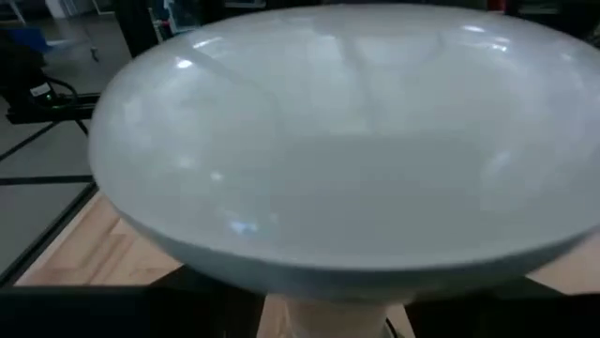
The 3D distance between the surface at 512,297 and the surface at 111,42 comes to 4.17 metres.
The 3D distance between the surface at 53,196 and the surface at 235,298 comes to 1.95 metres.
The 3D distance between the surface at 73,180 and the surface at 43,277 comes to 1.74 metres.
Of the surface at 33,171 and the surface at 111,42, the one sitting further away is the surface at 111,42.
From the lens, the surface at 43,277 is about 0.25 metres away.
